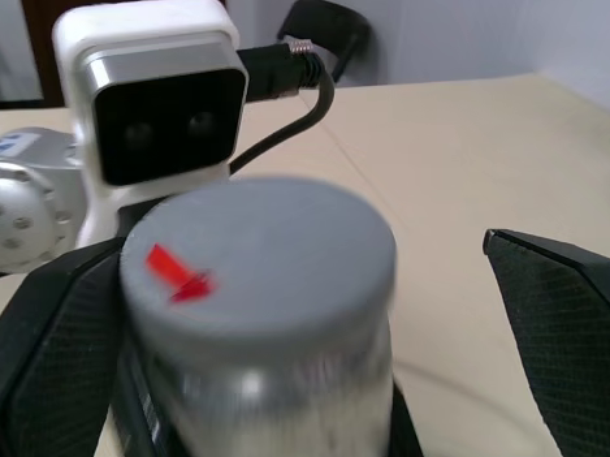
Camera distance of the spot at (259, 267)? About 8.5 centimeters
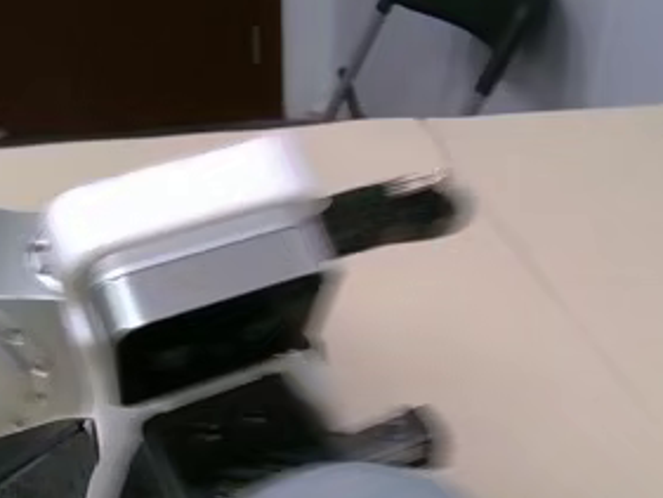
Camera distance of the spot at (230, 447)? About 19.1 centimeters
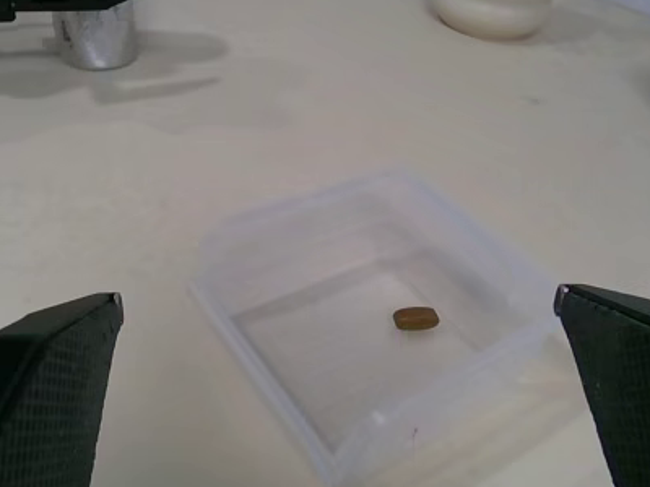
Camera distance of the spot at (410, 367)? About 27.6 centimeters
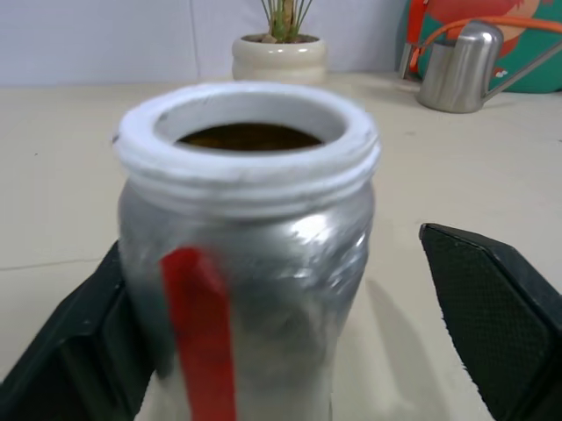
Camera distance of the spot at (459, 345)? About 8.1 centimeters
